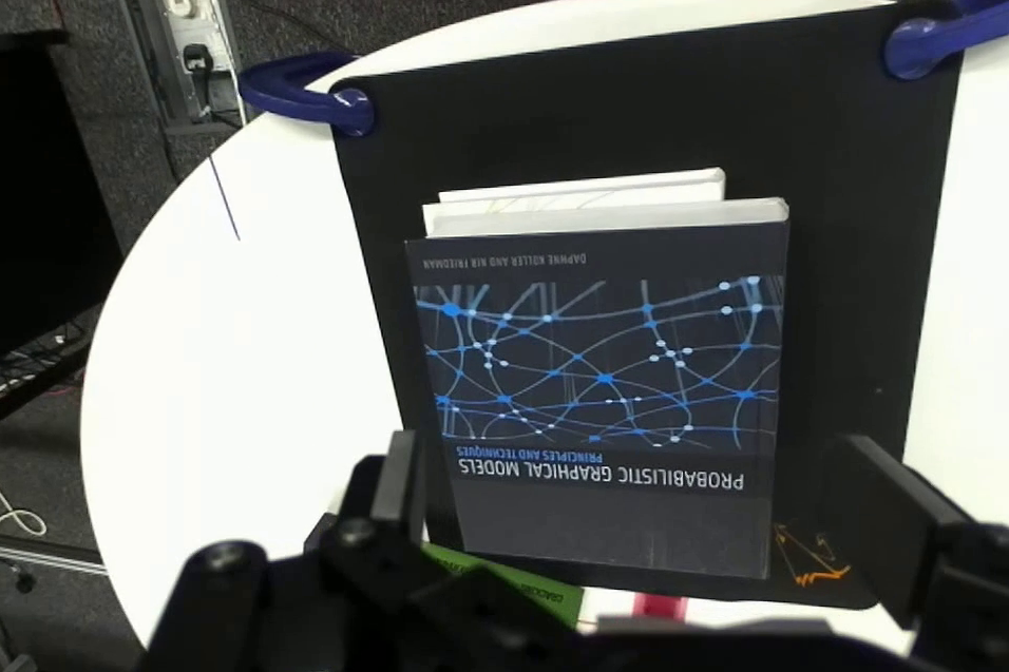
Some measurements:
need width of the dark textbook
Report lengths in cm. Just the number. 21
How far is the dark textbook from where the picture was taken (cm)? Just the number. 42
